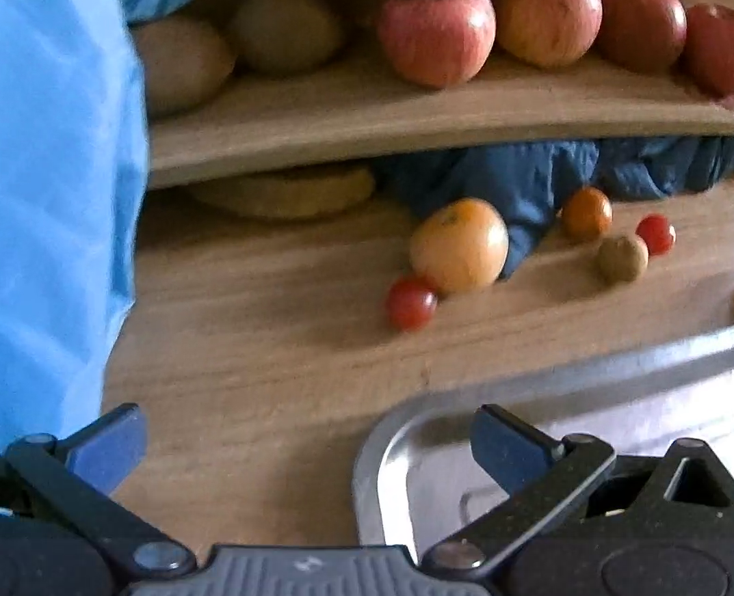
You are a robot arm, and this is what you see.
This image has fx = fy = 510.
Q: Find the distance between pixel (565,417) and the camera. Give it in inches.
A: It's about 8.5 inches away.
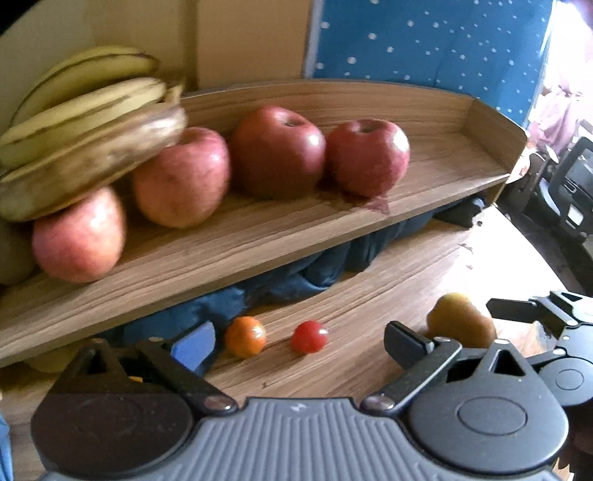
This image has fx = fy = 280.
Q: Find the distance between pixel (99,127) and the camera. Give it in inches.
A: It's about 3.8 inches away.
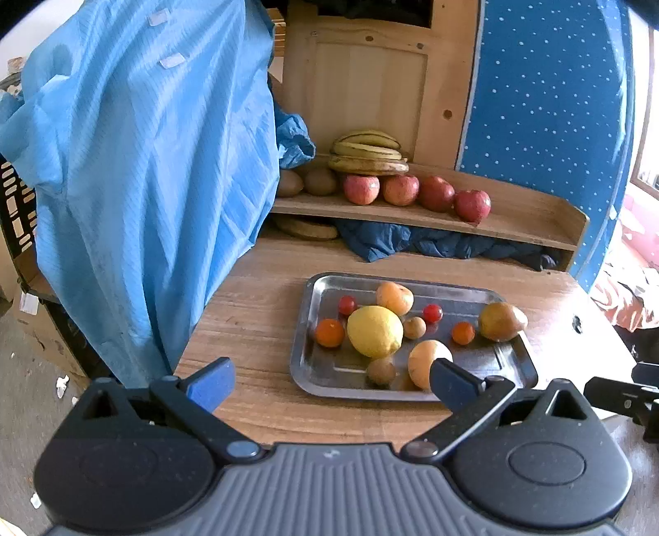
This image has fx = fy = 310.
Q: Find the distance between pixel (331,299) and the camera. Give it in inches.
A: It's about 16.0 inches away.
